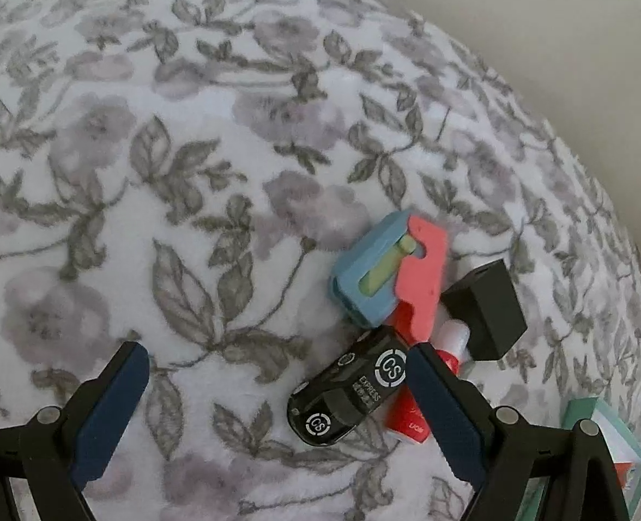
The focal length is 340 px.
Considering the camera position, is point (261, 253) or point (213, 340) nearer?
point (213, 340)

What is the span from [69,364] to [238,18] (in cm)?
29.2

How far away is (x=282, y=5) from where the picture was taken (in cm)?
25.3

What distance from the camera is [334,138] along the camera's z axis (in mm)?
207

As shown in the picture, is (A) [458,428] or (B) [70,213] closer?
(A) [458,428]

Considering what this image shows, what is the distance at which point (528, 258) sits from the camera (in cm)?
22.6

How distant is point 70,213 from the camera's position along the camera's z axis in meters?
0.15

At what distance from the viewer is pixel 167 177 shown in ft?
0.56

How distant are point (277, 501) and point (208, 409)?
0.06 m

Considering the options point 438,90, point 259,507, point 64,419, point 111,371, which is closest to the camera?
point 64,419

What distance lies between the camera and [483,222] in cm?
22.2

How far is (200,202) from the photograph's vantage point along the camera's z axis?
0.17 m

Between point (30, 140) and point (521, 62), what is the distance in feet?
1.65

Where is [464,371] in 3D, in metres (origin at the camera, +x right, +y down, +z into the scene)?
(0.090, 0.068, 0.186)

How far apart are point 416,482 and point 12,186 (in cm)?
30.2

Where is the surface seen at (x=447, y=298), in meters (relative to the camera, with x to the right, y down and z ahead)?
(0.076, 0.022, 0.188)

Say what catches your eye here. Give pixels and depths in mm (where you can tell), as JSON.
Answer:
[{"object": "black charger", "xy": [487, 310], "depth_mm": 172}, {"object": "flowered bedspread", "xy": [113, 206], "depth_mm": 155}, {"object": "black toy car", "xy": [350, 394], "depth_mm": 139}, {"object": "red bottle", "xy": [413, 416]}]

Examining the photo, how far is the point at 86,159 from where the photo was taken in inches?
6.20
